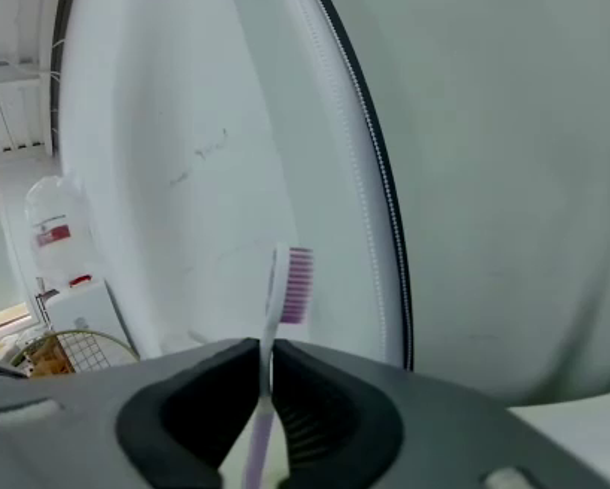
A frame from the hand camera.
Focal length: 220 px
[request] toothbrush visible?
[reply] yep
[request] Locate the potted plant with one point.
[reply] There isn't a potted plant in this view.
